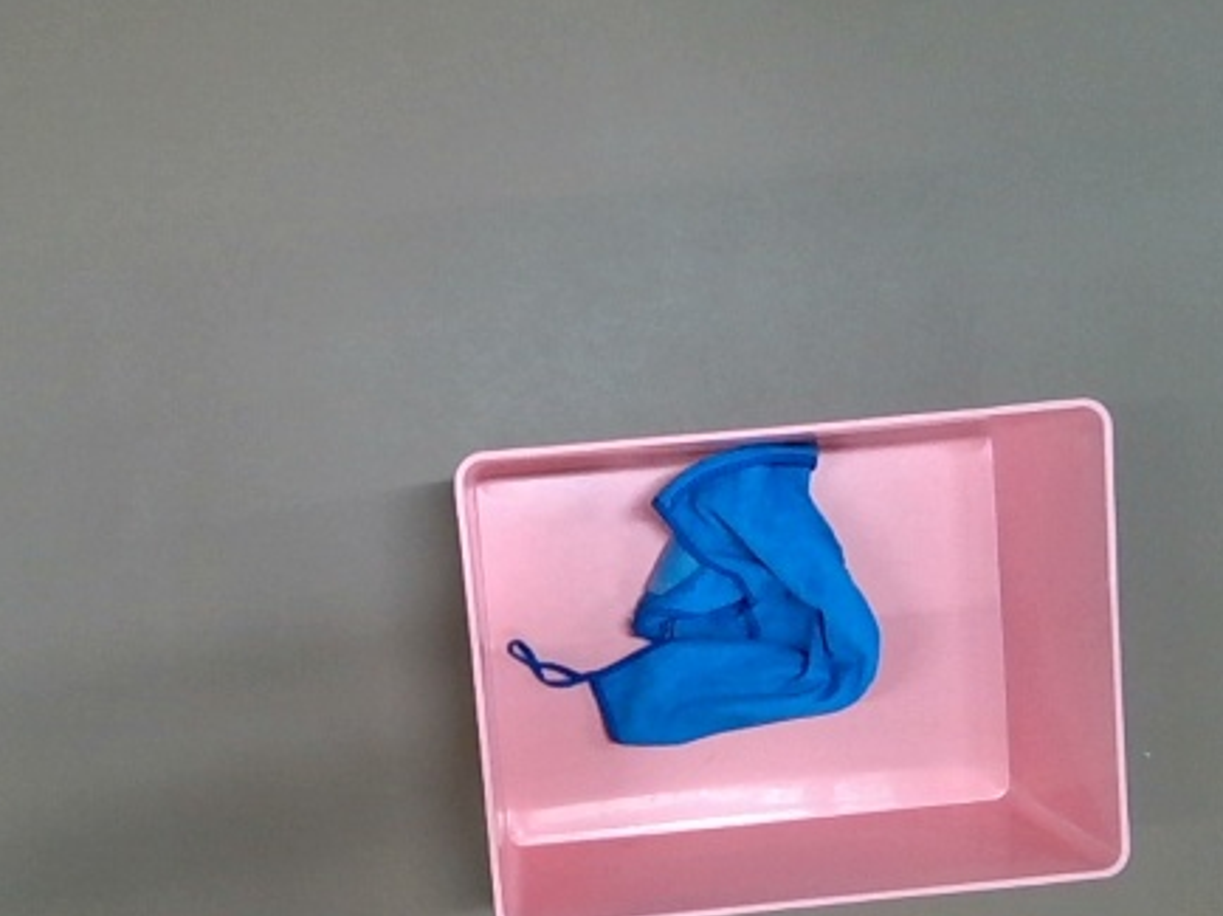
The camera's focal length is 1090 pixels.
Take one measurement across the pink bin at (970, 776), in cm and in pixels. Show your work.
True size ≈ 33.3 cm
Opposite edges: (478, 696), (1117, 638)
Size in the image = √((1117 − 478)² + (696 − 638)²) = 642 px
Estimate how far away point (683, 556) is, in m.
0.61
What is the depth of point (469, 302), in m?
0.61
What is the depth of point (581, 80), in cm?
60.5
